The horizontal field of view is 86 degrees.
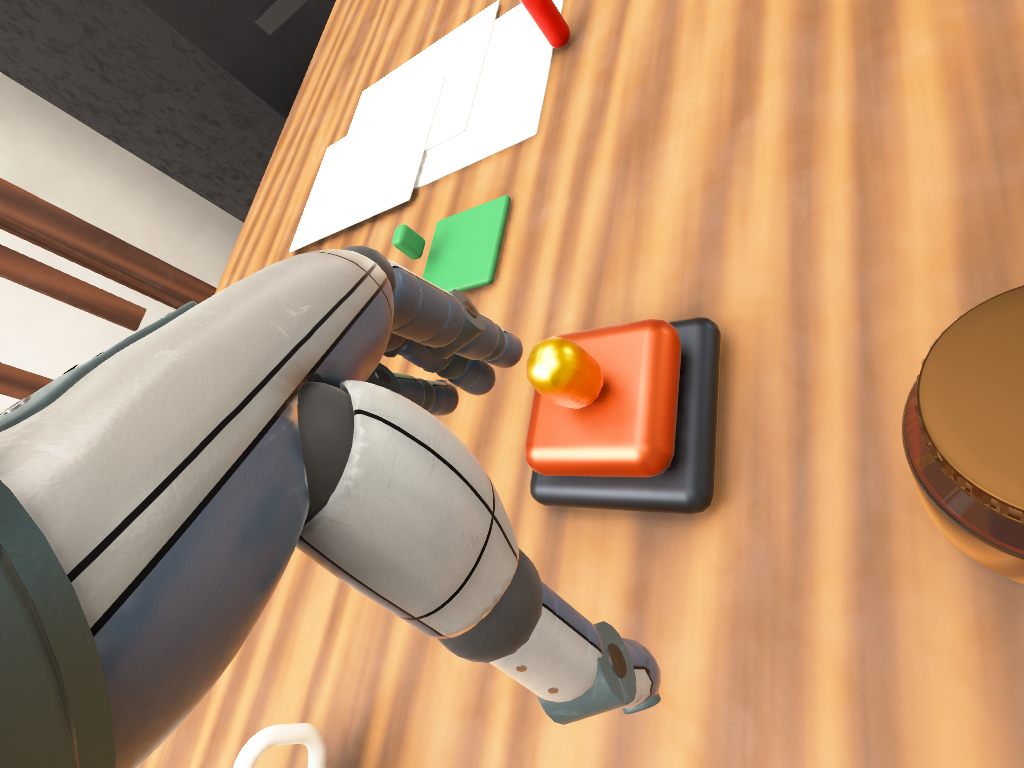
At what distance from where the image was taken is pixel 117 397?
6.3 cm

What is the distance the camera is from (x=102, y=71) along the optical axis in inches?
59.64

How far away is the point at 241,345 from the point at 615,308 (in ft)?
1.027

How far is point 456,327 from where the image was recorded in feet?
0.524

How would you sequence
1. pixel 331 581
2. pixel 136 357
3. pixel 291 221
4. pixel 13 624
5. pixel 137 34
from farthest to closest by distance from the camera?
1. pixel 137 34
2. pixel 291 221
3. pixel 331 581
4. pixel 136 357
5. pixel 13 624

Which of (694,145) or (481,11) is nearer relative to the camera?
(694,145)

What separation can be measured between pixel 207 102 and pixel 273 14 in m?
0.379

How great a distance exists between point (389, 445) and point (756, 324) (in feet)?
0.891

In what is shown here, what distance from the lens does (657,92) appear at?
1.391 ft

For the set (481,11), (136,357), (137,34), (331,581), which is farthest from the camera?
(137,34)

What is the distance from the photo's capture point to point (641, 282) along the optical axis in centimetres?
36.3

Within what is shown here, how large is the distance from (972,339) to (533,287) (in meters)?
0.294

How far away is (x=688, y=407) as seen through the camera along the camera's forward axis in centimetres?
28.4

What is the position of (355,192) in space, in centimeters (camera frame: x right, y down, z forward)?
(-19.1, -23.4, 67.4)

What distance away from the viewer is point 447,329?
6.16 inches

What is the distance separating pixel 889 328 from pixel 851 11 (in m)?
0.224

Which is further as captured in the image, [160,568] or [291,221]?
[291,221]

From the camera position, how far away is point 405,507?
0.082m

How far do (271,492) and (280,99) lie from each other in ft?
5.928

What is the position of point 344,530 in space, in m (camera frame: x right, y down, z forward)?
(-0.024, 0.021, 0.080)

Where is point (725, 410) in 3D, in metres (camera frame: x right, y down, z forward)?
(0.114, 0.014, 0.295)

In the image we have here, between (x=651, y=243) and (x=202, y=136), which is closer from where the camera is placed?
(x=651, y=243)

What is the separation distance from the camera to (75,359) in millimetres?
1988
